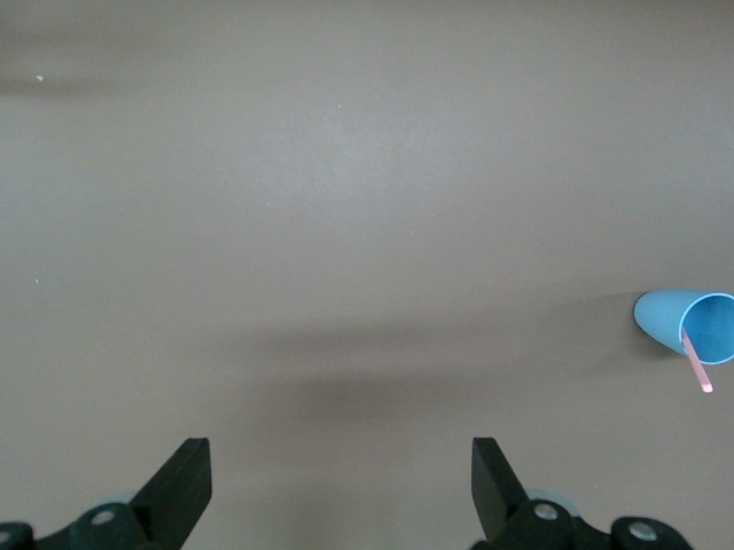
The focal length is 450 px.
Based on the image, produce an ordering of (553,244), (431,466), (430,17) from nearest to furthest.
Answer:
(430,17) < (553,244) < (431,466)

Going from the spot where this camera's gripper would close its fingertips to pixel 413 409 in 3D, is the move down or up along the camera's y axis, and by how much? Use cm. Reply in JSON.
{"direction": "down", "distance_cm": 11.1}

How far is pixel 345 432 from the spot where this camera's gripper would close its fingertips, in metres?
0.46

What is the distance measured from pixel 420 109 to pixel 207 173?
0.889 ft

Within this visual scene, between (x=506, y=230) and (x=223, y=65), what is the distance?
15.64 inches

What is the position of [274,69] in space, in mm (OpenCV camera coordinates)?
(-114, -251, 525)

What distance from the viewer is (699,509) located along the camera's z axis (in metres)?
0.62

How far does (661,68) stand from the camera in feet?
1.74

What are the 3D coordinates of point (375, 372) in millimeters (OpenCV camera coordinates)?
(7, 122, 584)

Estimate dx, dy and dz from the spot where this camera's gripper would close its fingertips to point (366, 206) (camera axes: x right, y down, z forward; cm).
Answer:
(0.5, -15.3, 38.7)

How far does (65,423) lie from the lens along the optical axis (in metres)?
0.59

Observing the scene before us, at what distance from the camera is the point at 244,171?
0.54 meters

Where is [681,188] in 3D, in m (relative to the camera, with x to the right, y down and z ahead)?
(0.390, -0.115, 0.552)

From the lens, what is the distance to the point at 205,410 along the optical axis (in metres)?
0.59

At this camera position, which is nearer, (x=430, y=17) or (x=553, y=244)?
(x=430, y=17)

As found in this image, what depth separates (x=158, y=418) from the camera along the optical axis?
0.59 m

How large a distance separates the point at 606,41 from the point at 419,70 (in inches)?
8.87

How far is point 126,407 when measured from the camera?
588 mm

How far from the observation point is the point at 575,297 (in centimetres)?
57.2

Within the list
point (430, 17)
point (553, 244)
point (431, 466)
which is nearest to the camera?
point (430, 17)

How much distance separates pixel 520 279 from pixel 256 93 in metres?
0.40

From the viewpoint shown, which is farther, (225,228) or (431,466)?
(431,466)

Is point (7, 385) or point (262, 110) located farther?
point (7, 385)

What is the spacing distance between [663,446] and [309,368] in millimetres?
496

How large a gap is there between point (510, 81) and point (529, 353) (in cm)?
34.1

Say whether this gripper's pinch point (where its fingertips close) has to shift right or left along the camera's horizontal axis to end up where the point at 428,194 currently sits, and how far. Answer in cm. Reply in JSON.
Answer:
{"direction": "right", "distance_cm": 8.2}

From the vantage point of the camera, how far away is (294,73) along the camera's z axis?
0.53 meters
